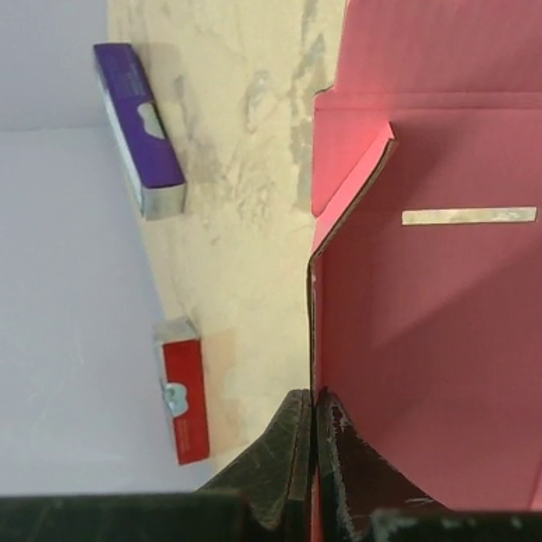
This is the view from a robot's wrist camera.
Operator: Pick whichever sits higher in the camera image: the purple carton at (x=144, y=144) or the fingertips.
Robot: The purple carton at (x=144, y=144).
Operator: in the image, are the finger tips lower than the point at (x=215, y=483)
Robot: No.
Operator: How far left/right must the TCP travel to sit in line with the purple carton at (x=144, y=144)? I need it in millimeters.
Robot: 165 millimeters to the left.
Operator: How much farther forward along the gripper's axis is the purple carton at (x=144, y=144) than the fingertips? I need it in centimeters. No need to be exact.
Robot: 39 centimeters.
